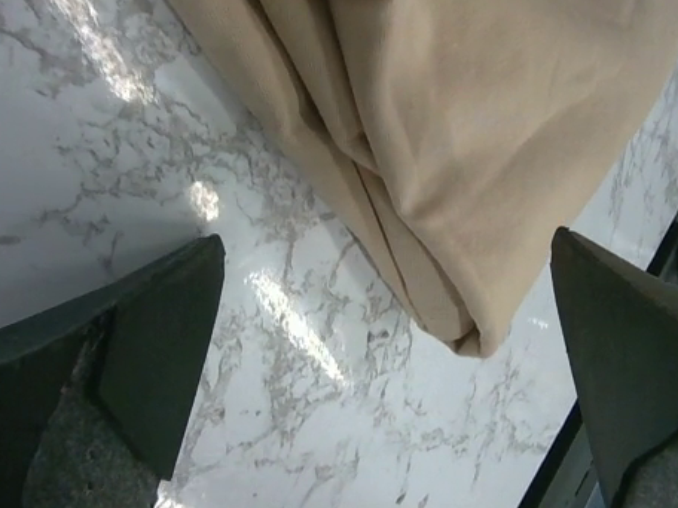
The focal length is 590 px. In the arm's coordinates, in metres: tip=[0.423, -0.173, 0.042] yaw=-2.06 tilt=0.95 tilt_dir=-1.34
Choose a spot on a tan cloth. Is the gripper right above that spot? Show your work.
Tan cloth: pixel (446, 2)
Going straight down, the gripper lands at: (296, 210)
Offset right in the image ~ 0.029 m
Offset up in the image ~ 0.058 m
Image right, in the arm's axes = (cos(yaw), sin(yaw)) = (cos(-2.06), sin(-2.06)) = (-0.470, -0.883)
Image up, in the arm's axes = (-sin(yaw), cos(yaw)) = (0.883, -0.470)
Move = offset right * image right + offset up * image up = 0.029 * (-0.470, -0.883) + 0.058 * (0.883, -0.470) = (0.038, -0.053) m
Goal = tip + move = (0.423, -0.173) + (0.038, -0.053) = (0.461, -0.226) m
Length of the move = sqrt(0.038**2 + (-0.053)**2) = 0.065 m
Lined up (within 0.02 m)? 0.065 >= 0.02, so no
